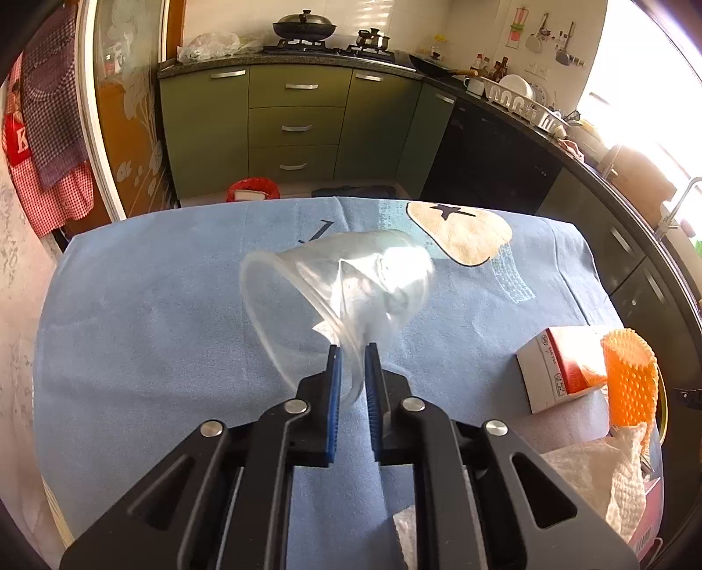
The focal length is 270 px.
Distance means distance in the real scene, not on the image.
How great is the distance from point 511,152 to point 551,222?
735 mm

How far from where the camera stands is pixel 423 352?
0.160 m

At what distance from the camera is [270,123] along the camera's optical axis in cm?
104.1

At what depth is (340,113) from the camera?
111.4 centimetres

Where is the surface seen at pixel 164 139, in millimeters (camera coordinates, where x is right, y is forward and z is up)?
(-855, 894, 699)

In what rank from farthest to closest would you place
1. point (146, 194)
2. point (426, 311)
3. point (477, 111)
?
point (477, 111), point (146, 194), point (426, 311)

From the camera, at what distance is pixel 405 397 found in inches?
3.27

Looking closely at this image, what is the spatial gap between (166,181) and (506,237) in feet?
4.596

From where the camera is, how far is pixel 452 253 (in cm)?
20.2

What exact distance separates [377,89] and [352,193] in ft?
2.039

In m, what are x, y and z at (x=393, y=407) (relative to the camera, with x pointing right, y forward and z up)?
(0.014, 0.078, -0.037)

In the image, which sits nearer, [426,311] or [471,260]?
[426,311]

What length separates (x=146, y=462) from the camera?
8.8 cm

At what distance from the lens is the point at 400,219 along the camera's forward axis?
204mm

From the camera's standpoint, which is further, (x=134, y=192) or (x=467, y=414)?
(x=134, y=192)

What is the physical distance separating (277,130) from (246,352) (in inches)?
49.54

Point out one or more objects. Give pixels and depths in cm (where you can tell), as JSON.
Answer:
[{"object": "small carton", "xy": [557, 368], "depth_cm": 13.2}, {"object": "table", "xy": [145, 316], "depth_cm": 13.0}, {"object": "orange foam net", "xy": [630, 377]}, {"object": "clear plastic cup", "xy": [347, 285]}]

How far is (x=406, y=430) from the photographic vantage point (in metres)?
0.069
